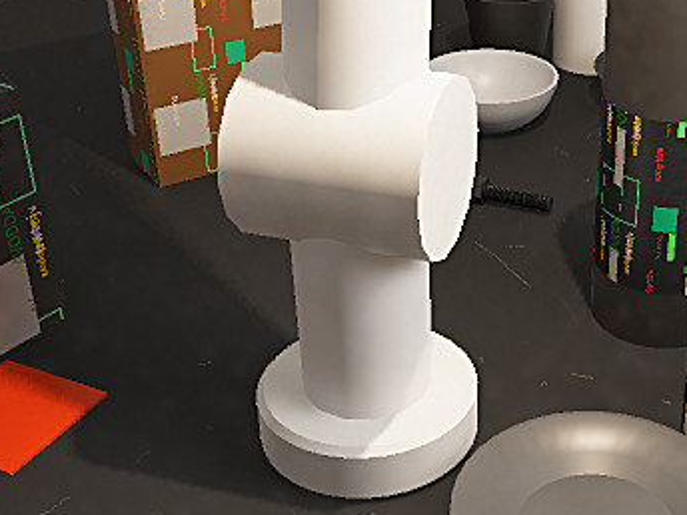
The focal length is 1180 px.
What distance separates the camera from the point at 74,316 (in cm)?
79.7

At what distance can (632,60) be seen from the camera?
2.094 ft

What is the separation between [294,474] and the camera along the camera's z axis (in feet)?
2.081

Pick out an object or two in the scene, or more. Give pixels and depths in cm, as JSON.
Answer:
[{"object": "cup", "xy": [510, 18], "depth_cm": 104.4}, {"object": "bowl", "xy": [502, 84], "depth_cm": 104.4}]

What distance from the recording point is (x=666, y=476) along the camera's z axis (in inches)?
23.99

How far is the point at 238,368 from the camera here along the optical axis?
735mm

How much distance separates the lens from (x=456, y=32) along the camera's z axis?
1.204m

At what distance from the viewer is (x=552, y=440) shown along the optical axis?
0.634m

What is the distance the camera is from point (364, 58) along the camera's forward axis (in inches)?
21.09
